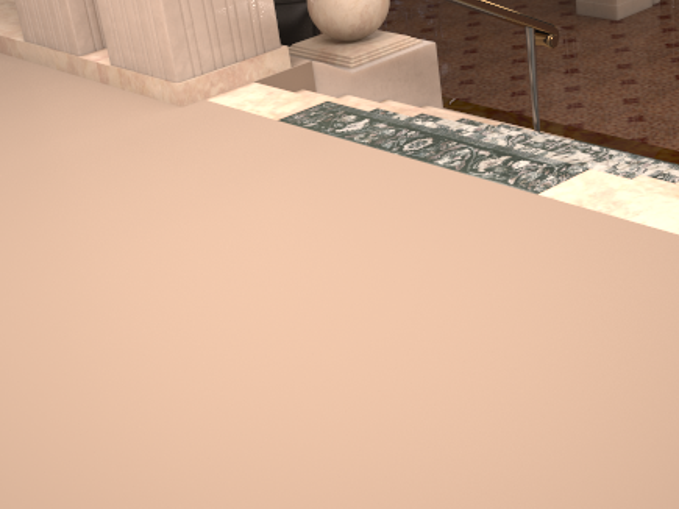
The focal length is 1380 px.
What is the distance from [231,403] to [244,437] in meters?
0.23

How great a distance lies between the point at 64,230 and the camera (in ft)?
19.8

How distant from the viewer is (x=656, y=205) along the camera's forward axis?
17.7 ft

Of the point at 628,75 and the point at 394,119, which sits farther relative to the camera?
the point at 628,75

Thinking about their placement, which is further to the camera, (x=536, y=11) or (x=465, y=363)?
(x=536, y=11)

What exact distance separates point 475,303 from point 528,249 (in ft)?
1.52

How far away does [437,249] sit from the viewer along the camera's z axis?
17.4 ft

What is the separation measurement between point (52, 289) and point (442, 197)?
1.63 m

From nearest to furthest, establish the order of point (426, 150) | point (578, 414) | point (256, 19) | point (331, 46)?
point (578, 414), point (426, 150), point (256, 19), point (331, 46)

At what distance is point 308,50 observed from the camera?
852 centimetres

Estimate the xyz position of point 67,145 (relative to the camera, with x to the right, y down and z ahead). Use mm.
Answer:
(-1376, -547, 7074)

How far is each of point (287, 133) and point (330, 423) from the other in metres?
2.79

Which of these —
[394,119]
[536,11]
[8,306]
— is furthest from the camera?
[536,11]

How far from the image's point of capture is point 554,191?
223 inches

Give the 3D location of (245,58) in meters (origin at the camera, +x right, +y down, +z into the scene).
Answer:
(-0.51, -1.07, 7.62)

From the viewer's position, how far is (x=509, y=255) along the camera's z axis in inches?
203

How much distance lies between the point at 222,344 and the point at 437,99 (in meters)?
4.09

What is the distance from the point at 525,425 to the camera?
406cm

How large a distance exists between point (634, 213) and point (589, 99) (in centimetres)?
436

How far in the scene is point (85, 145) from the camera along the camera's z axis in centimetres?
704

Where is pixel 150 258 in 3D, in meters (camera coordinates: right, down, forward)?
(-0.76, 0.02, 5.61)

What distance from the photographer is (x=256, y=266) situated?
212 inches

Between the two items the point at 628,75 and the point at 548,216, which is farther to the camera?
the point at 628,75
